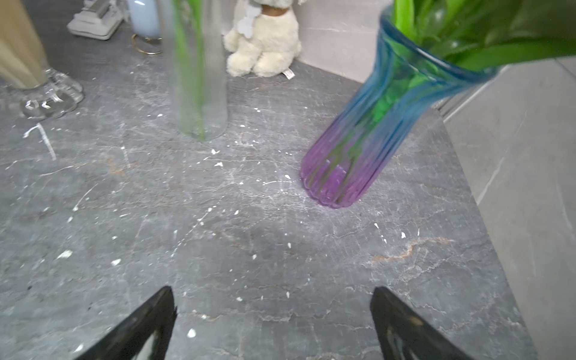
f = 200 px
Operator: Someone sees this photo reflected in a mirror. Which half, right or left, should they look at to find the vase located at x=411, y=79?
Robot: left
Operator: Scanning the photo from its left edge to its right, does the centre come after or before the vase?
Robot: before
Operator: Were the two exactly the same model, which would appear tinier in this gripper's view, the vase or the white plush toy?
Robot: the white plush toy
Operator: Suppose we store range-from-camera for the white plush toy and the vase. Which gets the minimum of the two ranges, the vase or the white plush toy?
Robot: the vase
